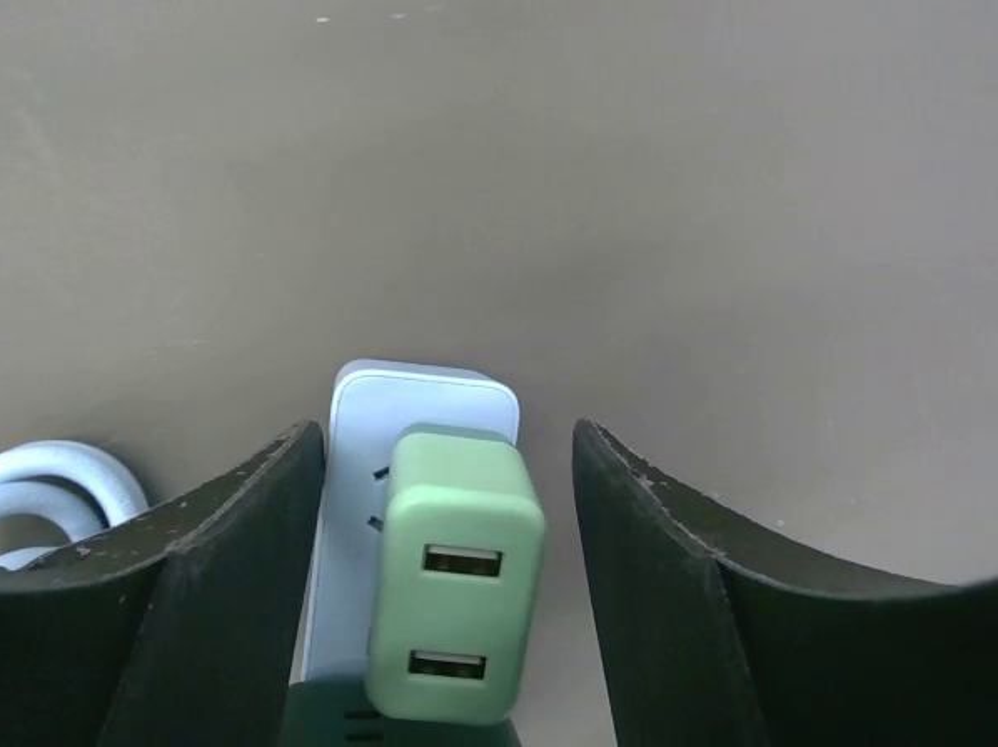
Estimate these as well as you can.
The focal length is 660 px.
> Along the approach vector, what's the offset from the TCP to the white plastic power strip located at (384, 397)?
Counting only the direction the gripper points, the white plastic power strip located at (384, 397) is ahead of the jaw tips by 0.8 centimeters.
> Give me the side offset to the green plug located at (466, 522), measured from the fingertips.
To be in line with the green plug located at (466, 522), the fingertips should slide 0.4 centimeters right.
> Is the white plastic power strip located at (384, 397) on the left or right of the gripper as seen in the photo?
The white plastic power strip located at (384, 397) is positioned to the gripper's left.
